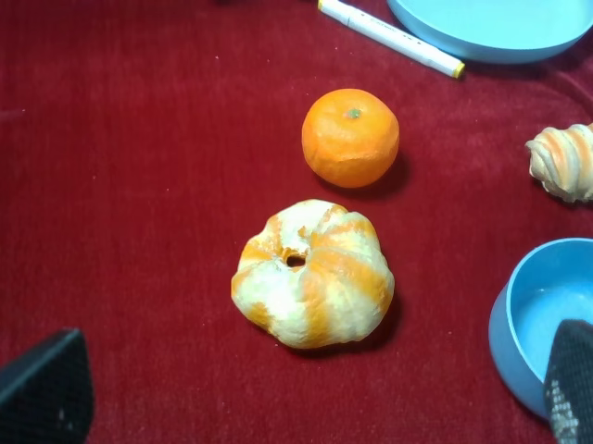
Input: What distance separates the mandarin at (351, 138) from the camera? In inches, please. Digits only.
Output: 15.6
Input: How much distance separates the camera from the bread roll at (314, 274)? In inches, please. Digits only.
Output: 13.7
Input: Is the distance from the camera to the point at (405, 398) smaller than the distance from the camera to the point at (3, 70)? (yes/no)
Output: yes
